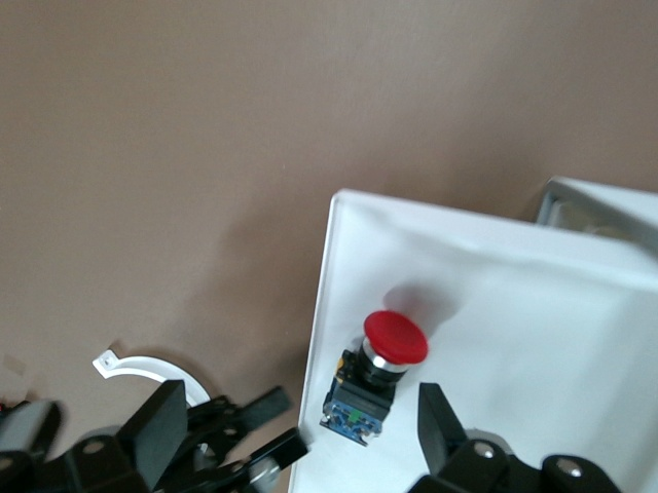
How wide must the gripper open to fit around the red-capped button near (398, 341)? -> 3.5 cm
